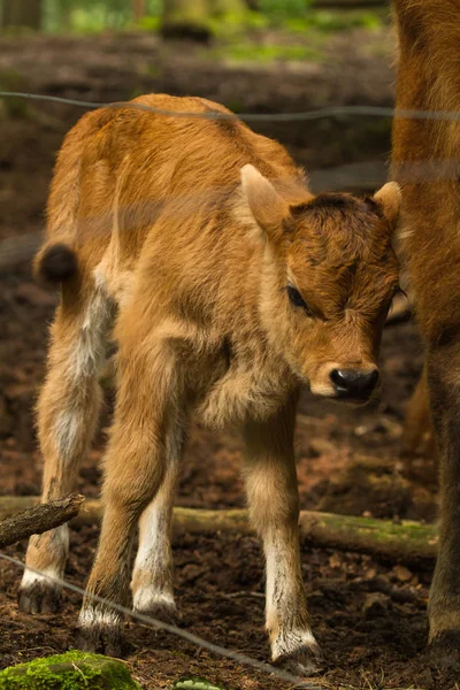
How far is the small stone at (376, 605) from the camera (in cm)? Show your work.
Edge pixels: (362, 605), (391, 605)
Real span ≈ 15.6 cm
Apparent span = 391 − 362 = 29 px
Focal length ≈ 2510 px
Depth = focal length × real span / apparent span = 2510 × 15.6 / 29 = 1350.2 cm
